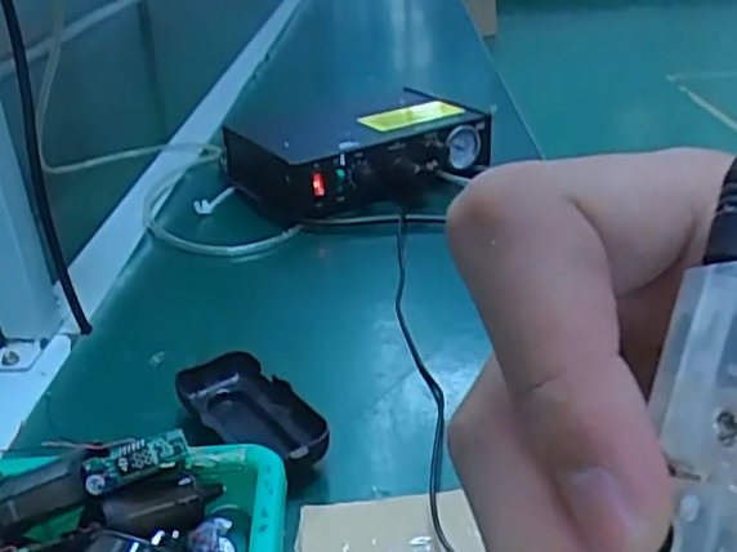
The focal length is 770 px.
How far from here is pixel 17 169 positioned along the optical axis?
1.710ft

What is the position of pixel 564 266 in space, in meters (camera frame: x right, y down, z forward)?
(0.025, -0.001, 0.096)

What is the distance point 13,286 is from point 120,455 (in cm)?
28.5

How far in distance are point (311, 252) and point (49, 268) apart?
23.0 centimetres

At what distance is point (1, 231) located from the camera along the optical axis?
0.521 metres

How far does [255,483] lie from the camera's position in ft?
1.153

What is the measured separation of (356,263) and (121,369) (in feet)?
0.805

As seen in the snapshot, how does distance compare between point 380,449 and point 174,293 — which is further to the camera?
point 174,293

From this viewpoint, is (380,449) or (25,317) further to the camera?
(25,317)

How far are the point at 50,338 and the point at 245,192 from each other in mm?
295

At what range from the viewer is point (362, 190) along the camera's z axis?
74.6cm

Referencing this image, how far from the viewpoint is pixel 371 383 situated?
0.498 metres

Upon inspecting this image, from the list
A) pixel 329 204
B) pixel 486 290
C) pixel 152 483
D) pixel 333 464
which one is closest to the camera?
pixel 486 290

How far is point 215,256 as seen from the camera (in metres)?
0.689

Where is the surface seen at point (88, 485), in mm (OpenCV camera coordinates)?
(-113, 85, 312)

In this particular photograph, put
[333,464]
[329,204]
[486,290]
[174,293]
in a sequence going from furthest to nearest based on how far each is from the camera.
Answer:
[329,204] → [174,293] → [333,464] → [486,290]

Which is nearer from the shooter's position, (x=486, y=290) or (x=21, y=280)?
(x=486, y=290)

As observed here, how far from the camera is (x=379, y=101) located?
1425mm

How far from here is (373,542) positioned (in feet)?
1.238

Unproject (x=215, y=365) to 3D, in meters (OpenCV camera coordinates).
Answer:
(-0.096, 0.056, 0.484)

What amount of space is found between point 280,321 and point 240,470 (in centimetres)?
32.9

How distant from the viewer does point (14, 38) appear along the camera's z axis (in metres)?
0.506

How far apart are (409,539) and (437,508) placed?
28 mm
